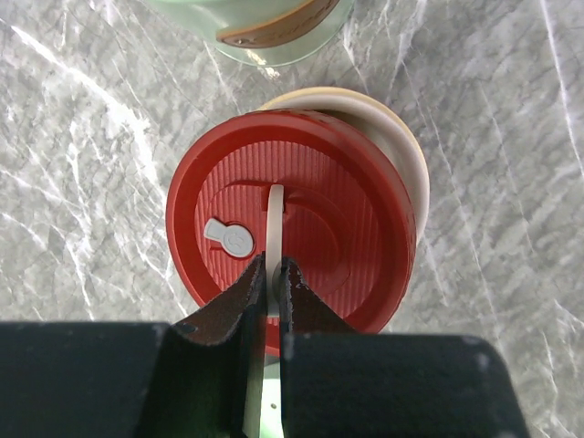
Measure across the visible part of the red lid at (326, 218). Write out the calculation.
Real size: about 11.0 cm
Endpoints: (168, 194), (415, 233)
Size in pixels = sqrt((415 - 168)^2 + (233 - 194)^2) = 250 px
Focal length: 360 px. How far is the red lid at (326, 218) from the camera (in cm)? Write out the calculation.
Depth = focal length * real size / size in pixels = 360 * 11.0 / 250 = 15.8 cm
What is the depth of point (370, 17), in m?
0.207
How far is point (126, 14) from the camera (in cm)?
21.8
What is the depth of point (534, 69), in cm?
20.8
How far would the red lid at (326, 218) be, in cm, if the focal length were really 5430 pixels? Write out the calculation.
Depth = focal length * real size / size in pixels = 5430 * 11.0 / 250 = 238.9 cm
